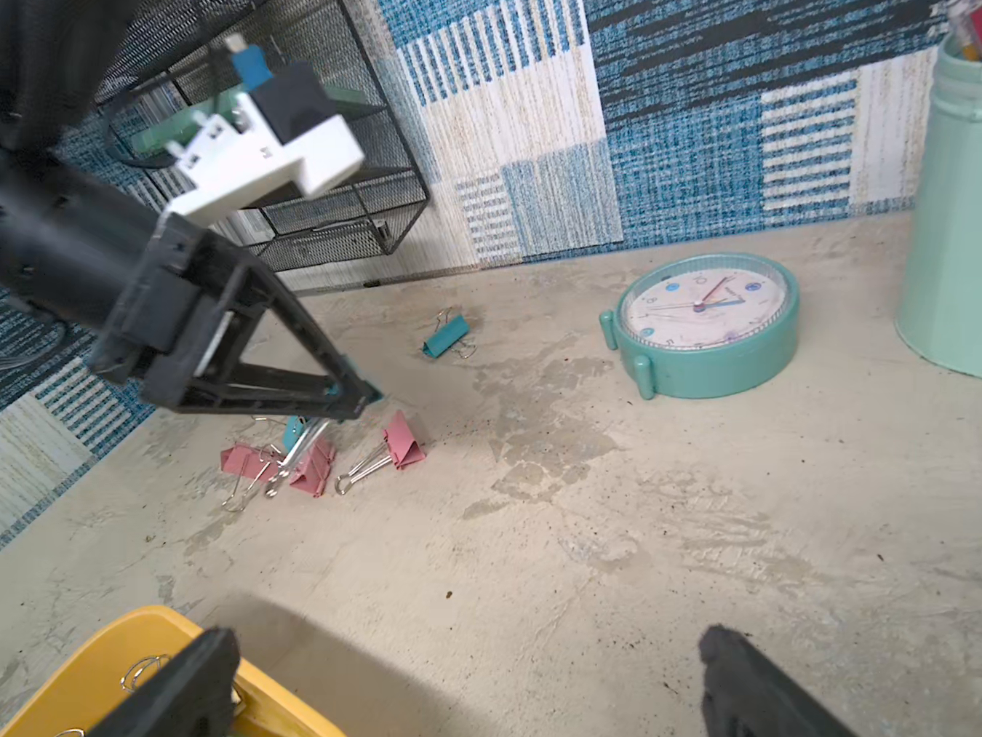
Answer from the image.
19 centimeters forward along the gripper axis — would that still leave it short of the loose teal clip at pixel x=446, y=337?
Yes

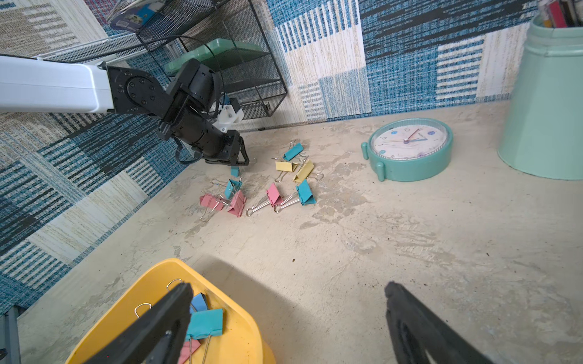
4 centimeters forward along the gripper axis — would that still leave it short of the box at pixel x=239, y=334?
Yes

